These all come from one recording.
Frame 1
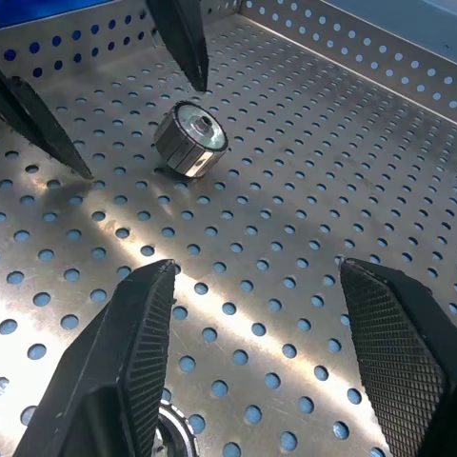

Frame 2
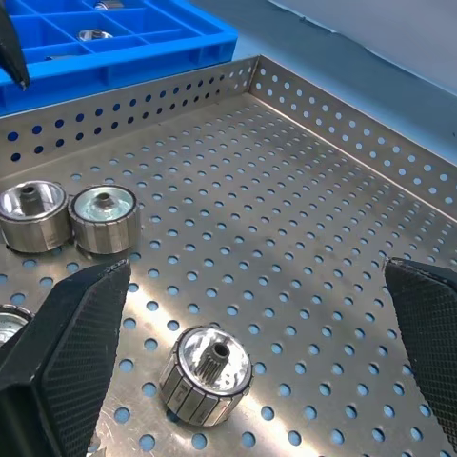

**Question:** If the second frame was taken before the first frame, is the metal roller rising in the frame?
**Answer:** Yes

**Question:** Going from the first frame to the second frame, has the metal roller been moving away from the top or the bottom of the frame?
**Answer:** The top

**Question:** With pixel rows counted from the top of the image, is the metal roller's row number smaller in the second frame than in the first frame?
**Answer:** No

